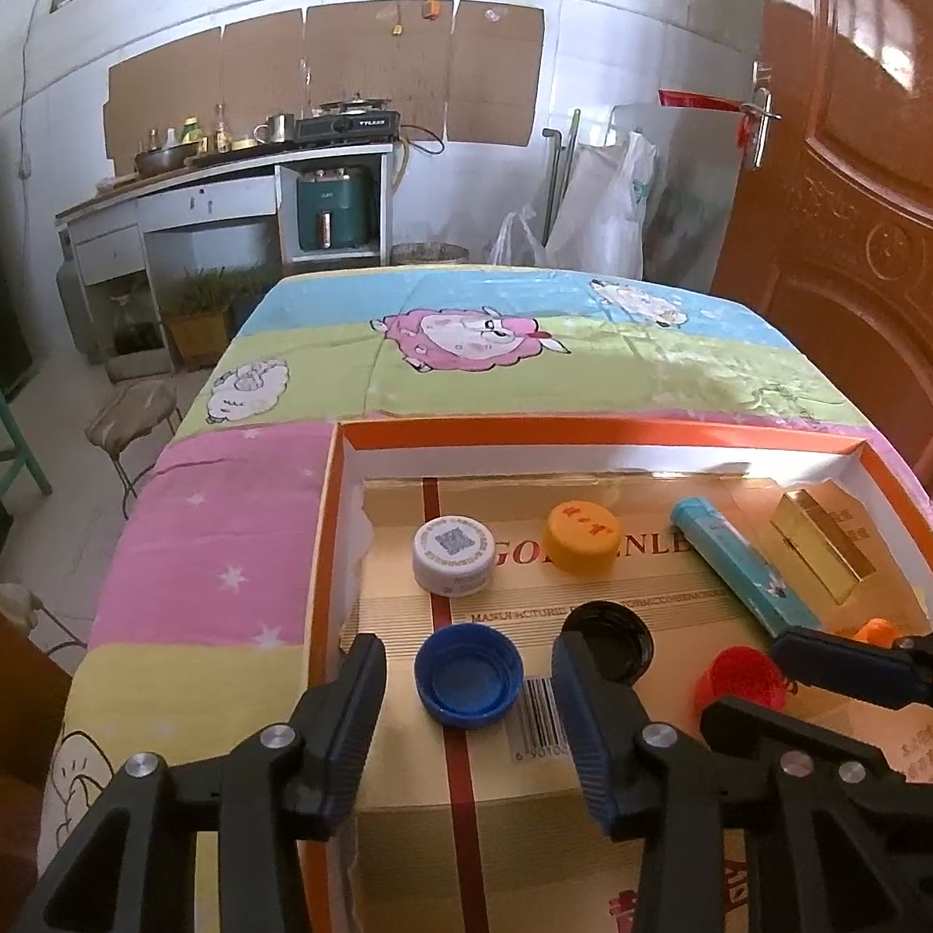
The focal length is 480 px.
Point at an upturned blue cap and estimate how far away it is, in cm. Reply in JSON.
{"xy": [470, 684], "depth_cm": 13.3}
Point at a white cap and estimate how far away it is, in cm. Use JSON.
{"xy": [454, 555], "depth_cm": 16.1}
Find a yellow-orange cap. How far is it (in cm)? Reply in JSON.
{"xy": [583, 537], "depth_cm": 17.2}
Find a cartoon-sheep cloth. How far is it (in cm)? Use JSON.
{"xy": [478, 346], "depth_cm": 30.2}
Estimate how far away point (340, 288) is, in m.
0.378
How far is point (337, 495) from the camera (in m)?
0.168
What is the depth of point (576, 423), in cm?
19.3
